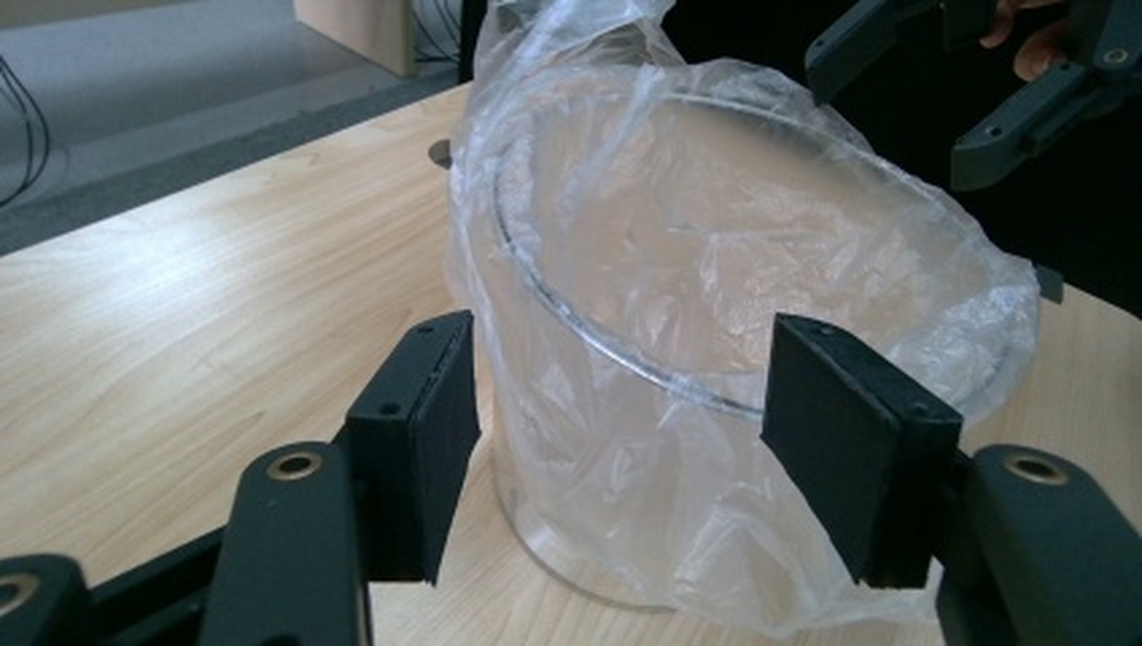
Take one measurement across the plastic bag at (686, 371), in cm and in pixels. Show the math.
True size ~ 23.5 cm
Endpoints: (601, 598), (795, 84)
Size in pixels = sqrt((795 - 601)**2 + (598 - 84)**2) = 549 px
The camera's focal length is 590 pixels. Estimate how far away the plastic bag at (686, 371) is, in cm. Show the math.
Distance from the camera = focal length * true size / size in pixels = 590 * 23.5 / 549 = 25.3 cm
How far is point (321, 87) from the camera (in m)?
1.79
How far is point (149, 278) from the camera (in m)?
0.33
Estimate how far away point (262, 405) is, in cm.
28.8
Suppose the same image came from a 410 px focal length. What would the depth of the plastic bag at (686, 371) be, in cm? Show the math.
Distance from the camera = focal length * true size / size in pixels = 410 * 23.5 / 549 = 17.6 cm
